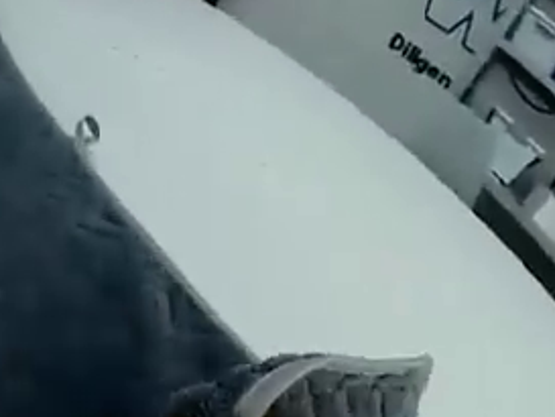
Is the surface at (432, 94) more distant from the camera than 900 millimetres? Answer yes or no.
Yes
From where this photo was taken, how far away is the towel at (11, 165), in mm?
255 millimetres
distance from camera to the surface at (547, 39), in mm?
1580 millimetres
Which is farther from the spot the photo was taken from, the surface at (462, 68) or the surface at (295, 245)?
The surface at (462, 68)
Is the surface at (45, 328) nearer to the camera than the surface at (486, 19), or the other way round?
The surface at (45, 328)
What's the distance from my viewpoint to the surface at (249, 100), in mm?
613 millimetres
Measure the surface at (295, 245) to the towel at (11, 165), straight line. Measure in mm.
250 millimetres
